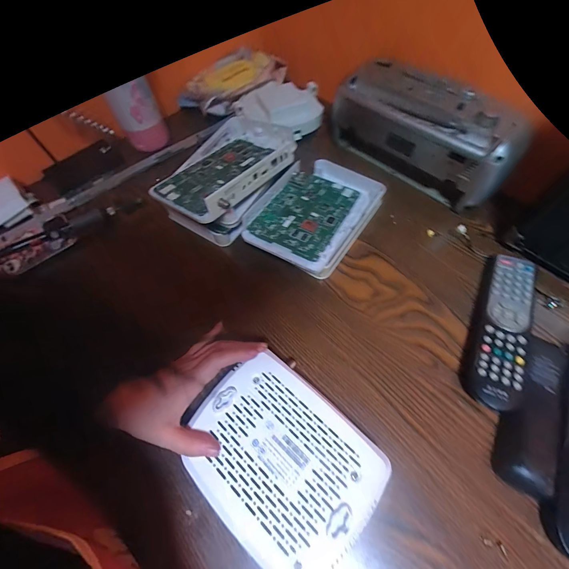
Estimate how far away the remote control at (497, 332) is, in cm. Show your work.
Opposite edges: (512, 256), (487, 407)
Physical size across the view ≈ 17.3 cm
Size in the image = √((512 − 487)² + (407 − 256)²) = 153 px
Focal length ≈ 270 px
Distance = focal length × physical size / size in the image = 270 × 17.3 / 153 = 30.5 cm
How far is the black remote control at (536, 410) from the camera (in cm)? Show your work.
Opposite edges: (538, 337), (519, 492)
Physical size across the view ≈ 15.6 cm
Size in the image = √((538 − 519)² + (492 − 337)²) = 156 px
Distance = focal length × physical size / size in the image = 270 × 15.6 / 156 = 27.0 cm
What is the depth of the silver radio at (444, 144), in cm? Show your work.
Opposite edges: (345, 78), (508, 175)
Physical size across the view ≈ 26.2 cm
Size in the image = √((508 − 345)² + (175 − 78)²) = 190 px
Distance = focal length × physical size / size in the image = 270 × 26.2 / 190 = 37.2 cm
